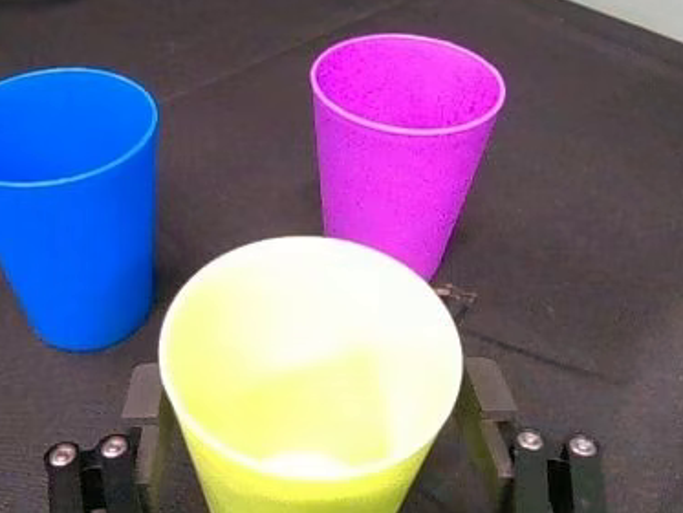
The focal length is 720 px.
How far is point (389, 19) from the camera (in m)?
0.455
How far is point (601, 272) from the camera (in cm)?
28.3
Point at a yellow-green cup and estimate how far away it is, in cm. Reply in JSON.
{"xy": [312, 354], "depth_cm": 19.0}
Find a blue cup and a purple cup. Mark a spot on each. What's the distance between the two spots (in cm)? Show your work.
Blue cup: pixel (48, 151), depth ≈ 25.2 cm
Purple cup: pixel (405, 105), depth ≈ 28.0 cm
Offset in the image plane ≈ 13.1 cm
Depth offset = 28.0 − 25.2 = 2.8 cm
Distance = √(offset in the image plane² + depth offset²) = √(13.1² + 2.8²) = 13.4 cm
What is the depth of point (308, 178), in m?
0.328
